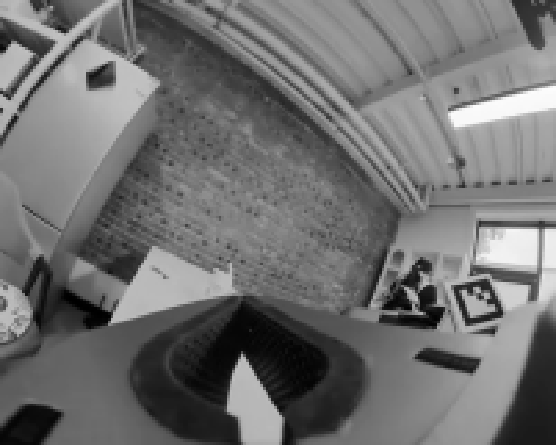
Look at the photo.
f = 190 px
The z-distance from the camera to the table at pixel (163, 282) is 0.72 m.
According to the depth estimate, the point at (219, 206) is 1.54 m from the camera.
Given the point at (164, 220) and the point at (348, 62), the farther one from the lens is the point at (348, 62).
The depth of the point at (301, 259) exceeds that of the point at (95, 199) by 1.27 m.
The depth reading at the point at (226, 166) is 1.54 m.
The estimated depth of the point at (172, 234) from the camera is 1.36 m.
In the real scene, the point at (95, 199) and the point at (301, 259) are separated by 1.83 m, point to point.
